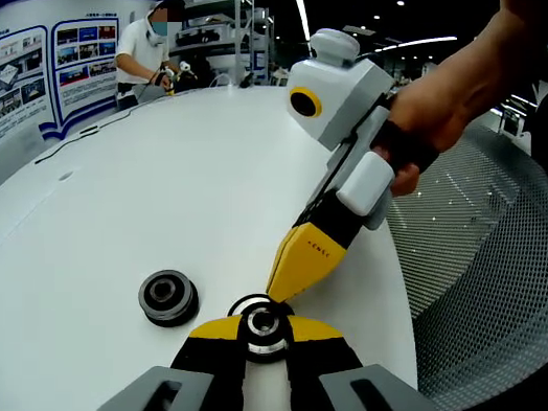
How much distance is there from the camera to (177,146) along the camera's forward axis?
411mm

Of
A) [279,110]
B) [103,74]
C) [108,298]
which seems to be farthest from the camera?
[103,74]

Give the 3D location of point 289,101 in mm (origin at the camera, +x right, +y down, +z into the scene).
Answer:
(13, -81, 160)

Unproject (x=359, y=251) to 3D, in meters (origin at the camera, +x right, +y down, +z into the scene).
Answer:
(0.082, 0.043, 0.199)

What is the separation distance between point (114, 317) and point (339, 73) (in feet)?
0.799

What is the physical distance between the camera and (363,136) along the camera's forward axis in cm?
12.0

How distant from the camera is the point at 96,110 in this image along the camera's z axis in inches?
66.63

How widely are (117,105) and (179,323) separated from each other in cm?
287.9

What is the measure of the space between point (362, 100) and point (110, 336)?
0.805 feet

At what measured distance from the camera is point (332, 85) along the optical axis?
127mm

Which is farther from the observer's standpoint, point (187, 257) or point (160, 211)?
point (160, 211)

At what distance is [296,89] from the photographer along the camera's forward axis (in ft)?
0.477

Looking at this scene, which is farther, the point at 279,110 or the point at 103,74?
the point at 103,74

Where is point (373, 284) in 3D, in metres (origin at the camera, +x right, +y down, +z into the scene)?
(0.086, 0.066, 0.166)

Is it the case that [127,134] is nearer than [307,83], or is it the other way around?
[307,83]

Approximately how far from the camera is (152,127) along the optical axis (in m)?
0.572

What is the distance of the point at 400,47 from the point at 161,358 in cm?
609.8

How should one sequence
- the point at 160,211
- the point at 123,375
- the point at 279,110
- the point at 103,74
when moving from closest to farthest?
the point at 123,375
the point at 160,211
the point at 279,110
the point at 103,74

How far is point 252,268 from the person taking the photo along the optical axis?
180 mm

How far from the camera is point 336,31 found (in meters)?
0.122

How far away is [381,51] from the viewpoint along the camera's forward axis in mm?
3788

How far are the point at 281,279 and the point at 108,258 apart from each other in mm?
180

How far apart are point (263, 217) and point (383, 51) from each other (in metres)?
5.681
